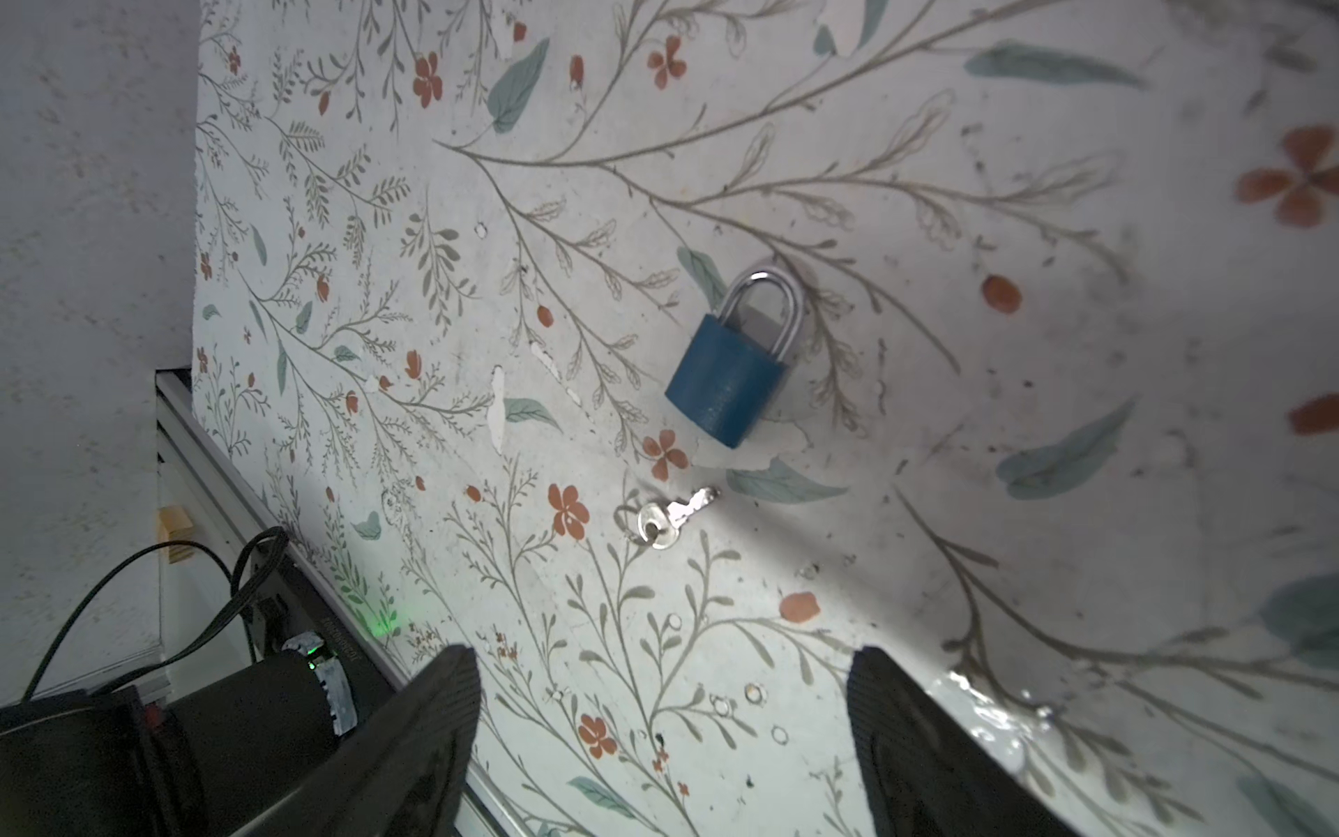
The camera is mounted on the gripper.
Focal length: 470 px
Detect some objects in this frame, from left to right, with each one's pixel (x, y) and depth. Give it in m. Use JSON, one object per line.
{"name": "silver key", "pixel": [660, 524], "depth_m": 0.146}
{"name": "blue padlock", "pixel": [724, 381], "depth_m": 0.119}

